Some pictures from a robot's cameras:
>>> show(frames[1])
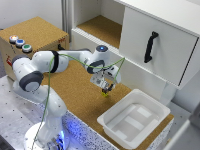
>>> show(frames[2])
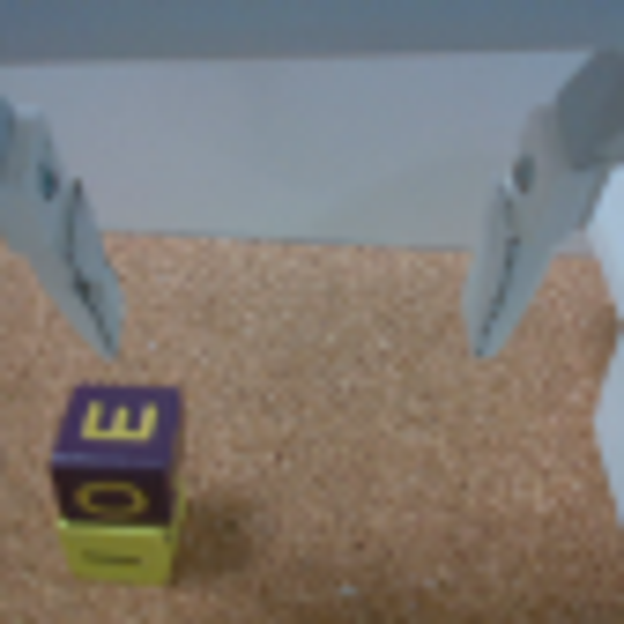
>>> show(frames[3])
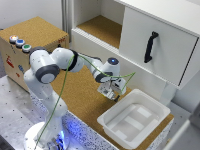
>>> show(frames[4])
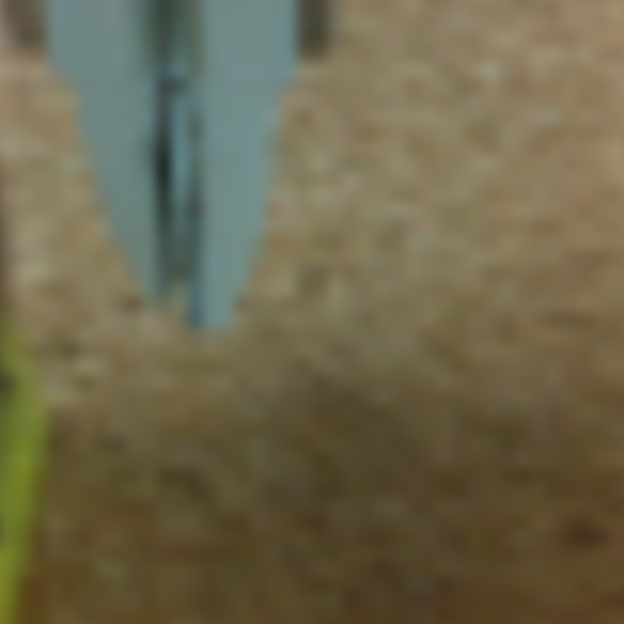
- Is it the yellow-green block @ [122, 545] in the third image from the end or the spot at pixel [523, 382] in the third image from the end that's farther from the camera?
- the spot at pixel [523, 382] in the third image from the end
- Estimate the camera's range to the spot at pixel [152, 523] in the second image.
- 0.261 m
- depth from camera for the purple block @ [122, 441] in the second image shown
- 0.243 m
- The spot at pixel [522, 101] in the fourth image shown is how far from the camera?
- 0.246 m
